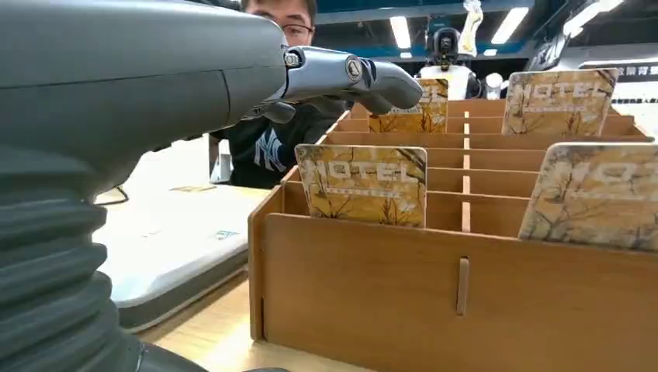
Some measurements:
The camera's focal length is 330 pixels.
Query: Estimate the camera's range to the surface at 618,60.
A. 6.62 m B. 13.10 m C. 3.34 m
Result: C
